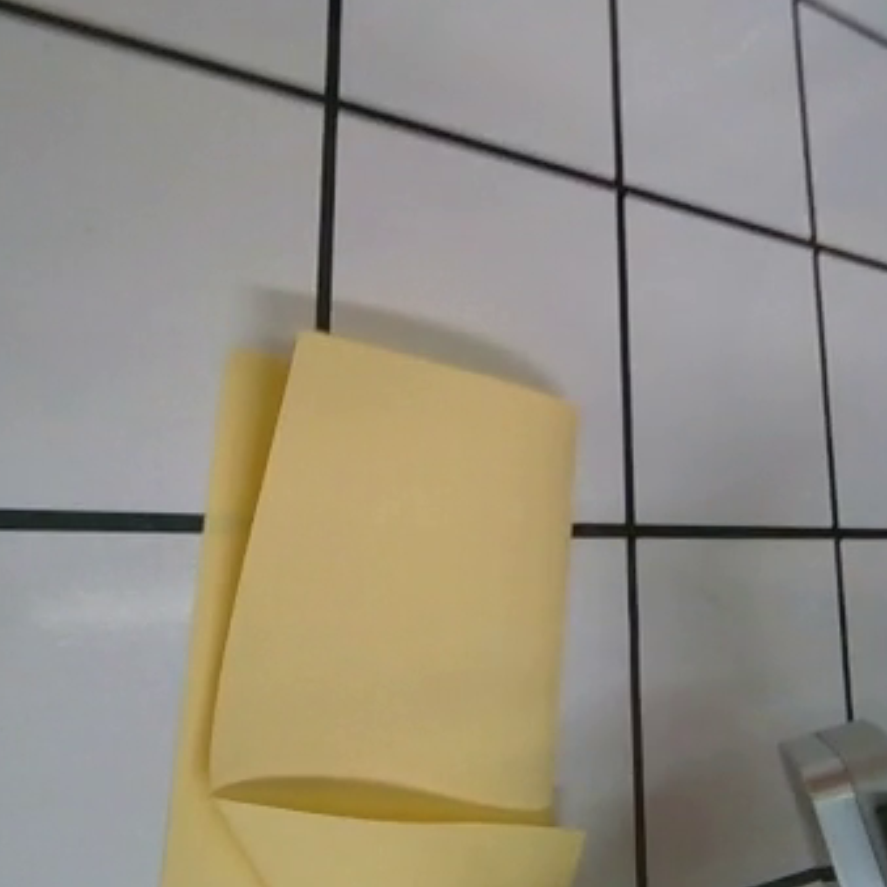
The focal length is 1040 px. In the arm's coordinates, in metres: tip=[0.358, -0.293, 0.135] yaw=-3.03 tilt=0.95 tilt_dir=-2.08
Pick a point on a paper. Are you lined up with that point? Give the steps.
Paper: at (370, 715)
Going straight down, the gripper lands at: (31, 622)
Gap right in the picture ≈ 0.074 m
Gap up in the picture ≈ -0.021 m
Picture right, in the arm's axes = (cos(yaw), sin(yaw)) = (cos(-3.03), sin(-3.03)) = (-0.994, -0.111)
Picture up, in the arm's axes = (-sin(yaw), cos(yaw)) = (0.111, -0.994)
Move = gap right × picture right + gap up × picture up = 0.074 × (-0.994, -0.111) + (-0.021) × (0.111, -0.994) = (-0.076, 0.013) m
New position = tip + move = (0.358, -0.293) + (-0.076, 0.013) = (0.282, -0.280) m
Length of the move = √((-0.076)² + 0.013²) = 0.077 m
Lined up (within 0.02 m)? 0.077 ≥ 0.02, so no
